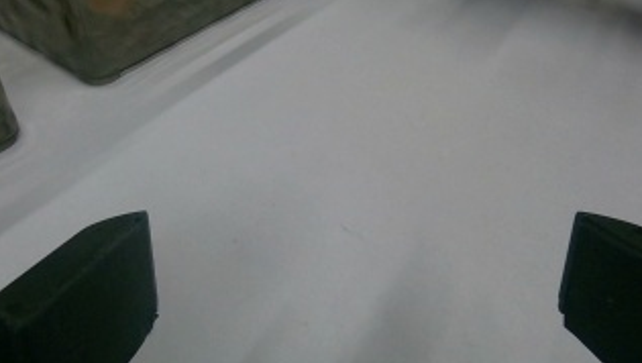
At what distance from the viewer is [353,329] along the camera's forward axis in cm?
14.4

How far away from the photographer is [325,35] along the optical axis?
0.265 m

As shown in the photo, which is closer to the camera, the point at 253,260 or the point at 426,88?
the point at 253,260

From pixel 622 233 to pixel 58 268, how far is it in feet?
0.305

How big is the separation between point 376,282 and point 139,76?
0.479 ft

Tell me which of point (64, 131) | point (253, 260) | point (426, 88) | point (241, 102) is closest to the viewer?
point (253, 260)

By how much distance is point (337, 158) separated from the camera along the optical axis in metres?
0.197

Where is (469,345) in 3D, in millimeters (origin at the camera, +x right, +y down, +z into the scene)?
(50, 55, 147)

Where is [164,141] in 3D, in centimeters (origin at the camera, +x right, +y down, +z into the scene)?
(-6.6, -1.6, 18.5)

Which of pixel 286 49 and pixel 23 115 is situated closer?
pixel 23 115

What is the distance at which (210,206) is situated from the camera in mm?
167

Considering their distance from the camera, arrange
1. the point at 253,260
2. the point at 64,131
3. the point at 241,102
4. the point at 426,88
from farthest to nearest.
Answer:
the point at 426,88 > the point at 241,102 > the point at 64,131 > the point at 253,260

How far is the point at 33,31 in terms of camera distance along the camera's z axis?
19.6 centimetres

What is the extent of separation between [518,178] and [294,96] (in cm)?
11.4

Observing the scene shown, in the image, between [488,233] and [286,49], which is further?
[286,49]

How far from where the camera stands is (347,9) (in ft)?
0.957

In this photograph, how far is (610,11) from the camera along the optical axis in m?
0.368

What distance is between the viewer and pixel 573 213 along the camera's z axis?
0.200 metres

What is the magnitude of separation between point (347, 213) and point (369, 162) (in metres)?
0.033

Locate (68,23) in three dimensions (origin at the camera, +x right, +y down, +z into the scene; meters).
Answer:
(-0.103, -0.064, 0.180)

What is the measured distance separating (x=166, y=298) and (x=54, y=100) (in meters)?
0.109

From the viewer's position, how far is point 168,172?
17.5cm

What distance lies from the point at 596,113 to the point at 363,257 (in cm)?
18.7
